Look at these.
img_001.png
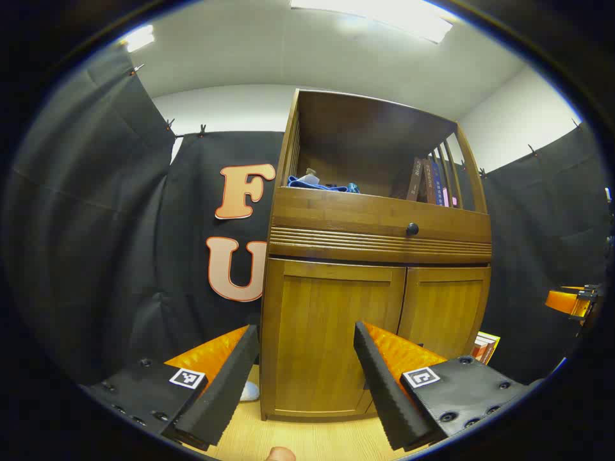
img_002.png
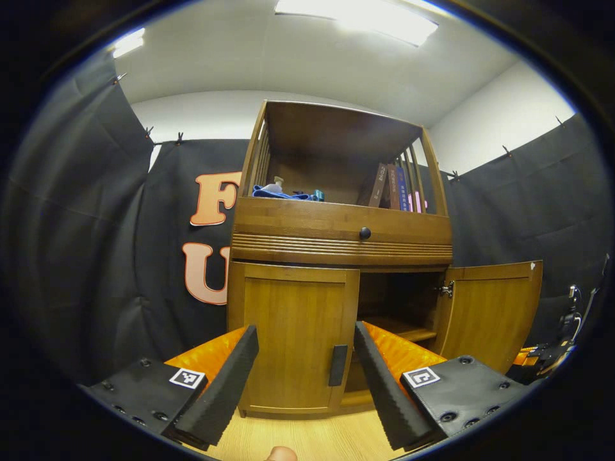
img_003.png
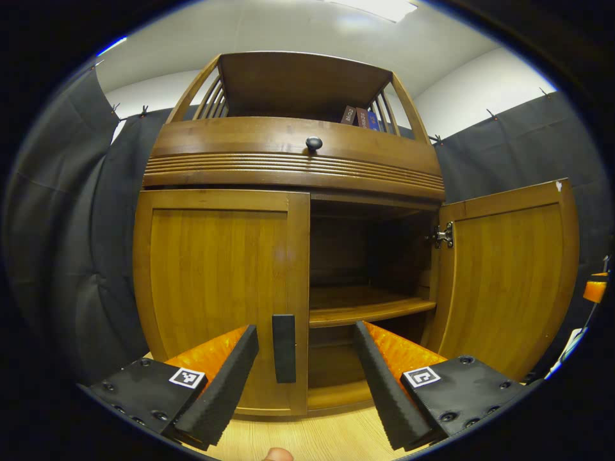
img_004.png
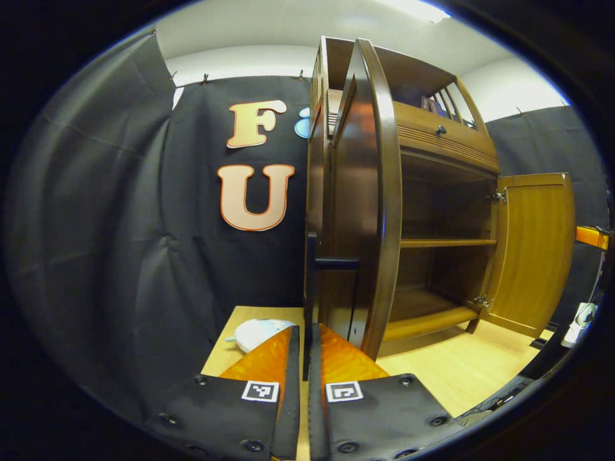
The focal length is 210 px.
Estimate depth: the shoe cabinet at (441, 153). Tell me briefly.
Maybe 33.6 centimeters.
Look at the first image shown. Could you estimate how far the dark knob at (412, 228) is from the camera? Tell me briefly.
Around 37.2 centimeters.
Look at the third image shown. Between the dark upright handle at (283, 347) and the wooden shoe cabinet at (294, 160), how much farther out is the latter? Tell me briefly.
Just about 4.4 centimeters.
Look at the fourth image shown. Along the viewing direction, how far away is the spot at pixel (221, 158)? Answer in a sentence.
It's 75.0 centimeters away.
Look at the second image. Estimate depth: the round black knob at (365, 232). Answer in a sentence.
It's roughly 42.7 centimeters from the lens.
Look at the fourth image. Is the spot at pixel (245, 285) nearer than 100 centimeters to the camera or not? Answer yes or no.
Yes.
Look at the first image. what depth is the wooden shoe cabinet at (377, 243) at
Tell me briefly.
Maybe 37.5 centimeters.
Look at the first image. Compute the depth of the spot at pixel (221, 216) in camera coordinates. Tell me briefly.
Maybe 89.6 centimeters.
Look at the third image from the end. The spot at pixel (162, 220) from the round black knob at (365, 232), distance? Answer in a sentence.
I get 92.7 centimeters.
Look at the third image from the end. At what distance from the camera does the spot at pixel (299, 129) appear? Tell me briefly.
About 68.8 centimeters from the camera.
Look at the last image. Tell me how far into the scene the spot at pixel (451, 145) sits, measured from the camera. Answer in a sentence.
I'd say 33.3 centimeters.
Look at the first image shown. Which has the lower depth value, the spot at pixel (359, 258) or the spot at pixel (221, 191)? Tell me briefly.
The spot at pixel (359, 258), by the look of it.
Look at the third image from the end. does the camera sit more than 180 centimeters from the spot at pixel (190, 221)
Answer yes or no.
No.
